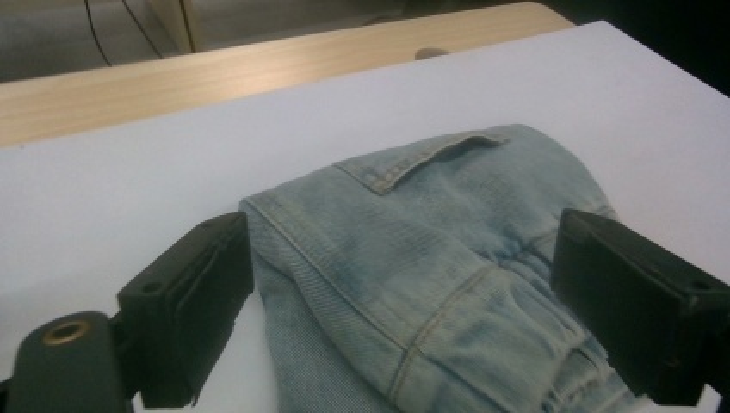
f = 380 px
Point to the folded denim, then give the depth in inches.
x=431, y=188, 8 in
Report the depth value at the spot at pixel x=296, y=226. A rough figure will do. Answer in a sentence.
I'd say 7 in.
